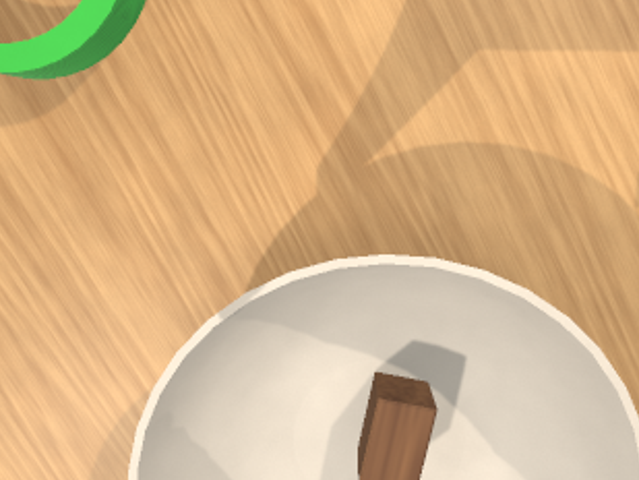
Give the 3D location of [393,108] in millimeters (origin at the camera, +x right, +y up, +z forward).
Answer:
(29, 50, 234)

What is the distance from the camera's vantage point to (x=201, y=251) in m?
0.247

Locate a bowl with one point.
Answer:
(288,439)

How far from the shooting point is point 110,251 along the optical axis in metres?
0.249

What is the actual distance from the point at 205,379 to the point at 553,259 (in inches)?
5.71

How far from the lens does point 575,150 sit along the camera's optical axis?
0.233 m

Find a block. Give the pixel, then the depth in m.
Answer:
(396,433), 0.221 m

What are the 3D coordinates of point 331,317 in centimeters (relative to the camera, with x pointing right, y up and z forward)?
(0.5, -3.1, 23.5)

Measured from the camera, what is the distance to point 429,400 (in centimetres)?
22.7

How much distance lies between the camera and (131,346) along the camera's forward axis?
255mm

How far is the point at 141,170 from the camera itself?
0.243 meters

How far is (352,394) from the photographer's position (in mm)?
250

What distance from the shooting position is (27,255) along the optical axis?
251 millimetres
